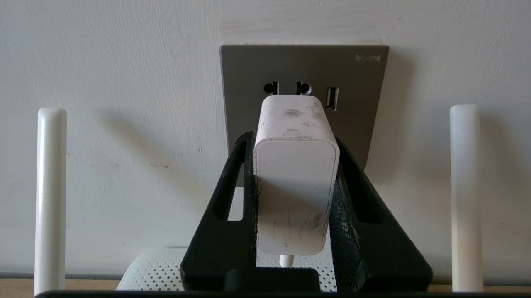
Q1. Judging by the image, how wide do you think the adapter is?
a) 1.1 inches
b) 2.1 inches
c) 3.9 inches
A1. a)

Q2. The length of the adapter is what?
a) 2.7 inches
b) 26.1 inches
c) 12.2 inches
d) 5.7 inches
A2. a)

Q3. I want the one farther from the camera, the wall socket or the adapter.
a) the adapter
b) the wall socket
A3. b)

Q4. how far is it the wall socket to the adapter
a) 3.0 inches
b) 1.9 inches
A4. a)

